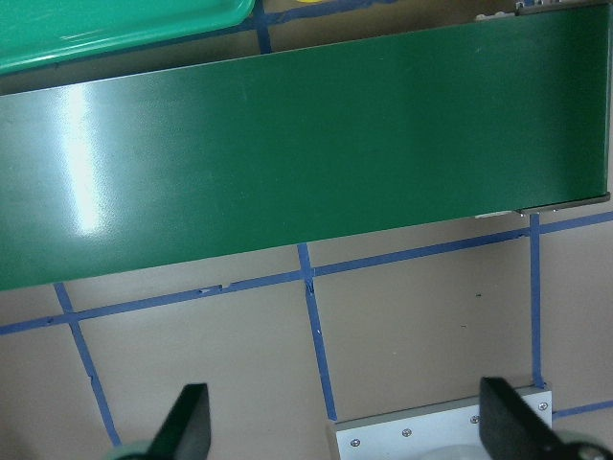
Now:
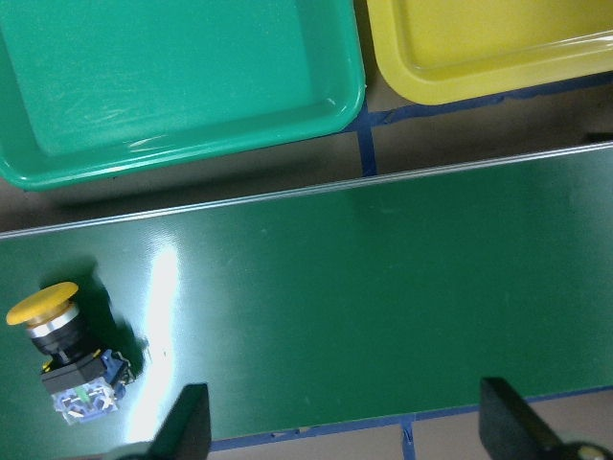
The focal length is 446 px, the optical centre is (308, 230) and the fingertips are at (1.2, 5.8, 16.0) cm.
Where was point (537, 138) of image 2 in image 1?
[402, 29]
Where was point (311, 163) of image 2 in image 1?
[219, 55]
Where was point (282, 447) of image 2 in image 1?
[208, 301]
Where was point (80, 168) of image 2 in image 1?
[27, 55]
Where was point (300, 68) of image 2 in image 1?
out of view
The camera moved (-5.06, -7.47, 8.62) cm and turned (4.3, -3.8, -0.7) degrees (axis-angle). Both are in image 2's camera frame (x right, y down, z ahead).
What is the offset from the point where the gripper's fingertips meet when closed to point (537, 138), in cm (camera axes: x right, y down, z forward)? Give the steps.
In image 1: (402, 29)
Lens distortion: small
With the camera's turn undone = (402, 29) rotated by (-4.3, 3.8, 0.7) degrees = (432, 66)
Shift in x = 432 − 537 = -105 px
Pixels from centre = 432 − 308 = 124 px
Depth = (focal length × move right − pixels from centre × move ahead) / shift = (446 × (-5.06) − 124 × 8.62) / (-105) = (-2256.76 − 1068.88) / (-105) = -3325.64 / (-105) = 31.7 cm
Right of the camera = (x − centre x) × depth / focal length = (537 − 308) × 31.7 / 446 = 16.3 cm
Down from the camera = (y − centre y) × depth / focal length = (138 − 230) × 31.7 / 446 = -6.5 cm
From the fingertips = (right, down, depth) − fingertips = (16.3, -6.5, 31.7) − (1.2, 5.8, 16.0) = (15.1, -12.3, 15.7) cm
Between the fingers? no
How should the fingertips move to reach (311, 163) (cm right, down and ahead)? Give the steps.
In image 1: (219, 55)
Lens distortion: small
With the camera's turn undone = (219, 55) rotated by (-4.3, 3.8, 0.7) degrees = (253, 93)
Shift in y = 93 − 163 = -70 px
Pixels from centre = 93 − 230 = -137 px
Depth = (focal length × move down − pixels from centre × move ahead) / shift = (446 × (-7.47) − (-137) × 8.62) / (-70) = (-3331.62 − (-1180.94)) / (-70) = -2150.68 / (-70) = 30.7 cm
Right of the camera = (x − centre x) × depth / focal length = (311 − 308) × 30.7 / 446 = 0.2 cm
Down from the camera = (y − centre y) × depth / focal length = (163 − 230) × 30.7 / 446 = -4.6 cm
From the fingertips = (right, down, depth) − fingertips = (0.2, -4.6, 30.7) − (1.2, 5.8, 16.0) = (-1.0, -10.4, 14.7) cm
Between the fingers? no
